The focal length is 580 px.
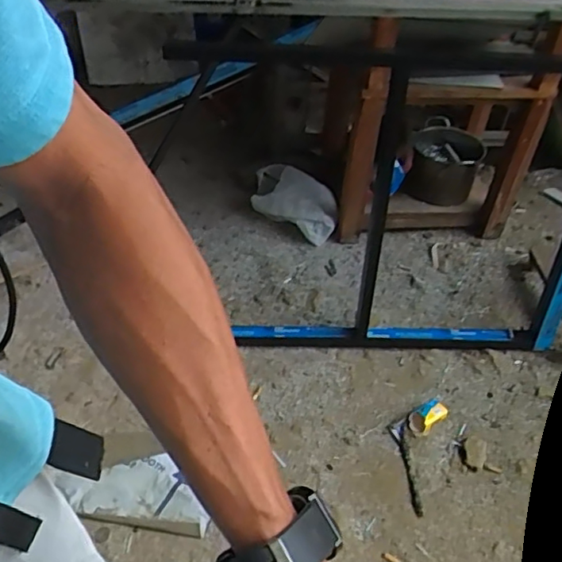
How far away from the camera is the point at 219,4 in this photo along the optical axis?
0.987 metres

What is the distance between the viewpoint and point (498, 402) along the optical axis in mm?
1393

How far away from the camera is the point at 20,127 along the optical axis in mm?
213

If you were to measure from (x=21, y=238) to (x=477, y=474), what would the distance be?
1442 millimetres

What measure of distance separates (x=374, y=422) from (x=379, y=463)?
0.101m

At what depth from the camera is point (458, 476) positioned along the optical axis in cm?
125.7

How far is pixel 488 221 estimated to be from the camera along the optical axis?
70.26 inches

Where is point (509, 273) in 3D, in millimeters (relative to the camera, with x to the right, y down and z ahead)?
(669, -22, 1696)

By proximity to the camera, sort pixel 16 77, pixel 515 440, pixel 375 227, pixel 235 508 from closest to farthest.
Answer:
pixel 16 77 → pixel 235 508 → pixel 515 440 → pixel 375 227

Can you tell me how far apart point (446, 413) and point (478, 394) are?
0.113 m

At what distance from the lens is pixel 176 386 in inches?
10.26

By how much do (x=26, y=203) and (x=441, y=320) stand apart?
1.425 m

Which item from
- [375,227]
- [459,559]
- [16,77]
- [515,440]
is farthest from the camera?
[375,227]

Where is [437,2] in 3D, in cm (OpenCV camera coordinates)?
(26.4, -46.8, 97.3)

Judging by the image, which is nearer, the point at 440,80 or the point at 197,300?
the point at 197,300

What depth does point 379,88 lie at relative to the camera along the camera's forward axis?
4.679 ft

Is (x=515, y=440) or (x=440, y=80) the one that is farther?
(x=440, y=80)

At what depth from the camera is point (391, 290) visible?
1.661 m

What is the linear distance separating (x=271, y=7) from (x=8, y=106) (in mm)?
912

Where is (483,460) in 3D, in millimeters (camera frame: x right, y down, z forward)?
(449, 398, 1279)

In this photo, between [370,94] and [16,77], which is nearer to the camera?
[16,77]

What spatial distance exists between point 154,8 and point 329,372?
0.896 m

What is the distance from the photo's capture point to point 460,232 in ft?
5.959
